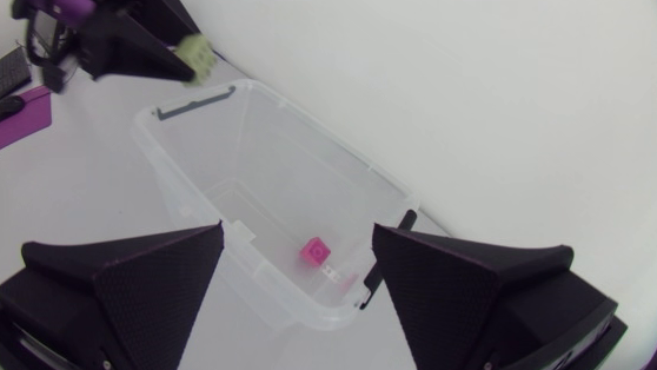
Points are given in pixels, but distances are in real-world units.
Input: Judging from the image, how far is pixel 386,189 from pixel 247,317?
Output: 23.1 cm
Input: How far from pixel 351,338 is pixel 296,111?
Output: 31.2 cm
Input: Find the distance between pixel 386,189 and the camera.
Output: 30.5 cm
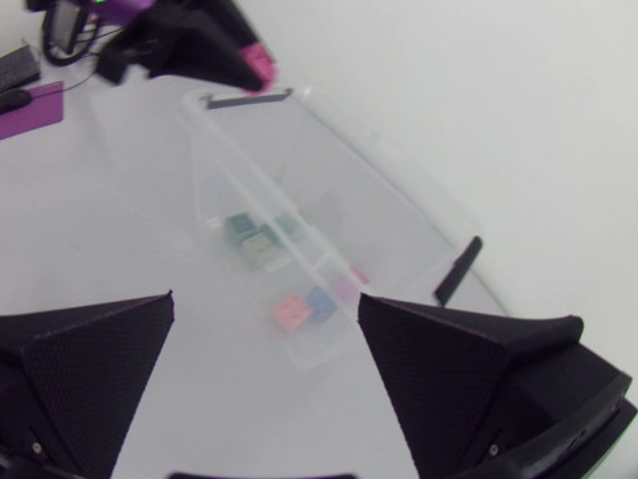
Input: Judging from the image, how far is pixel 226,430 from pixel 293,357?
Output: 10.6 cm
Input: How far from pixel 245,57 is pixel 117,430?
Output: 20.5 cm
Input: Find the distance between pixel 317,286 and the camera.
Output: 20.8 cm
